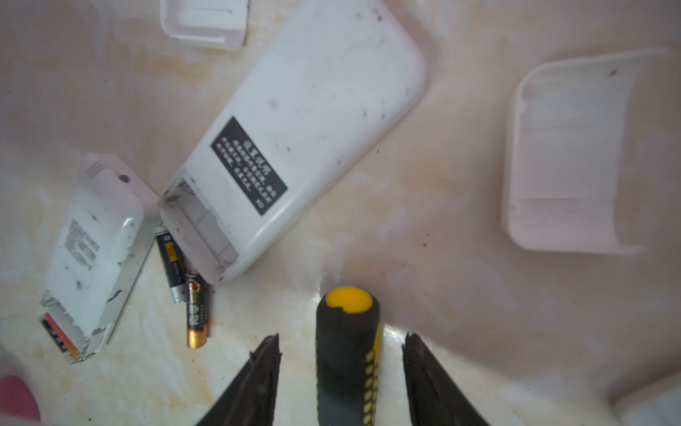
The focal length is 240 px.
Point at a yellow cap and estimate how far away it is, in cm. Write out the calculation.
Position in the image: (353, 299)
Edge pixels: (325, 300), (372, 300)
Apparent size = 372 - 325 = 47 px
Actual size ≈ 1.9 cm
Depth = focal length * actual size / apparent size = 240 * 1.9 / 47 = 9.7 cm
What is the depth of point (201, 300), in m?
0.135
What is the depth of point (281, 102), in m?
0.091
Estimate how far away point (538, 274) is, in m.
0.091
